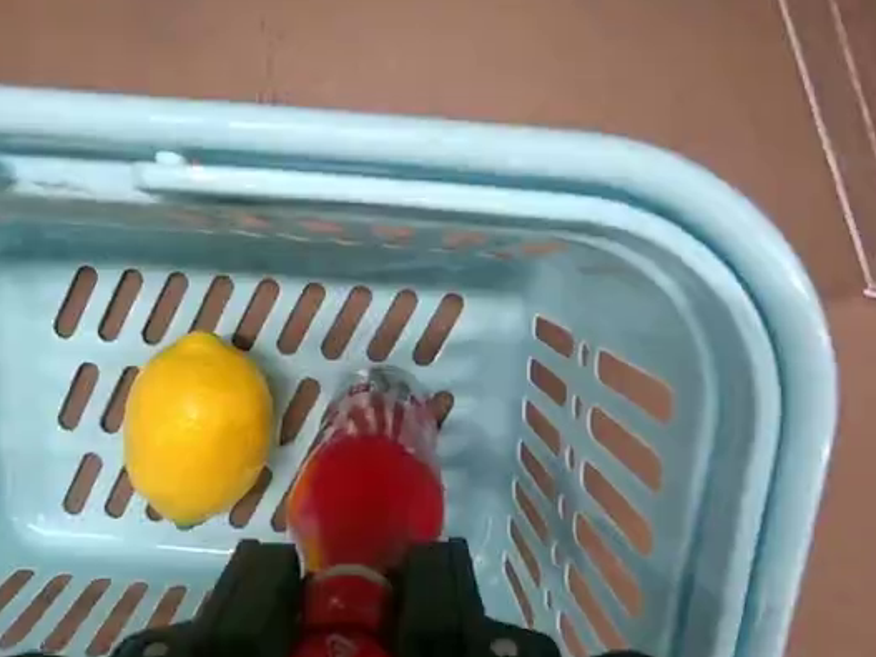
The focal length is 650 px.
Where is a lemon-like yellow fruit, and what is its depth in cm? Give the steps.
Position in the image: (198, 419)
Endpoints: (137, 491), (255, 365)
Span in pixels = √((255 − 137)² + (491 − 365)²) = 173 px
True span ≈ 7.4 cm
Depth = focal length × true span ÷ span in pixels = 650 × 7.4 ÷ 173 = 27.8 cm
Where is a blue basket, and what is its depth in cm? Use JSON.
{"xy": [612, 325], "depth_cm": 19.0}
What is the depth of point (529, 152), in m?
0.12
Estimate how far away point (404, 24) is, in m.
0.28
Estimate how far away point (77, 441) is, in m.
0.32
